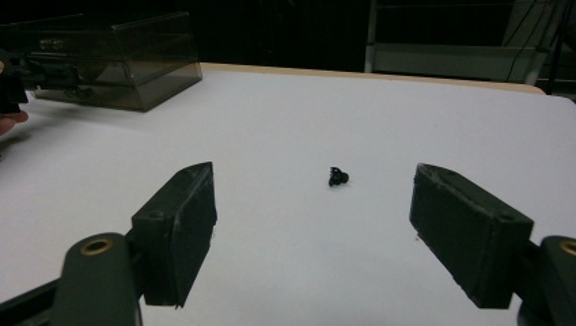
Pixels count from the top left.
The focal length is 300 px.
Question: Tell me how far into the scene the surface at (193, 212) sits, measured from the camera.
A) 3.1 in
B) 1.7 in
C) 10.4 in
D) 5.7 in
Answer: A)

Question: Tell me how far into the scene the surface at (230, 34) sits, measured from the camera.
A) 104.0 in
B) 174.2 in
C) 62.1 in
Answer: C)

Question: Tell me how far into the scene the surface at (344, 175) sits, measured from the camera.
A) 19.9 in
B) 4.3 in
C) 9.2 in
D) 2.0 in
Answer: C)

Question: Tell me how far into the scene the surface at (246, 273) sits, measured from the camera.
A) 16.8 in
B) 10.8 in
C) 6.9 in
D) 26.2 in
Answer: C)

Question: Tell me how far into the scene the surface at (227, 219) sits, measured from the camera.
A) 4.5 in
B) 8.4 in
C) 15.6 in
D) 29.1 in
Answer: B)

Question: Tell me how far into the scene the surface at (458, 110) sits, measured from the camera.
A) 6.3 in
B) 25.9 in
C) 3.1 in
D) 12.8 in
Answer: D)

